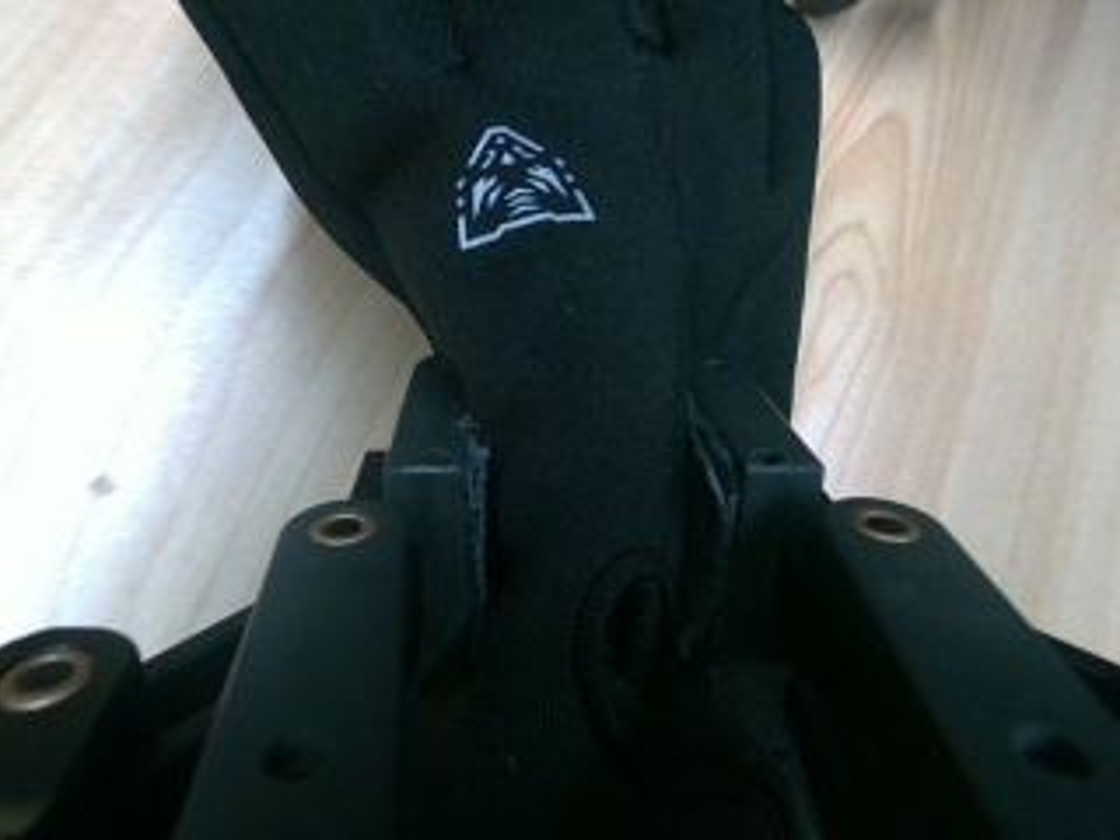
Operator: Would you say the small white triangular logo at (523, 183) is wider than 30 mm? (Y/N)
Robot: N
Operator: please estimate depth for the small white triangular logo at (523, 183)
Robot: 95 mm
